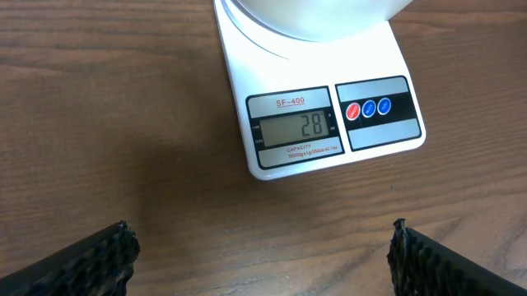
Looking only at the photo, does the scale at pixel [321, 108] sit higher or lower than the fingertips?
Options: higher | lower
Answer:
higher
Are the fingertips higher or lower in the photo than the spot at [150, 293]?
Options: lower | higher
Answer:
higher
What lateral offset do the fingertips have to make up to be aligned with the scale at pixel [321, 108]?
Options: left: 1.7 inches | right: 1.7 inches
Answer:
right: 1.7 inches
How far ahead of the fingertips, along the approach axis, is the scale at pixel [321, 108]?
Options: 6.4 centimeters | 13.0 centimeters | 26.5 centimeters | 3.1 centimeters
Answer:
13.0 centimeters
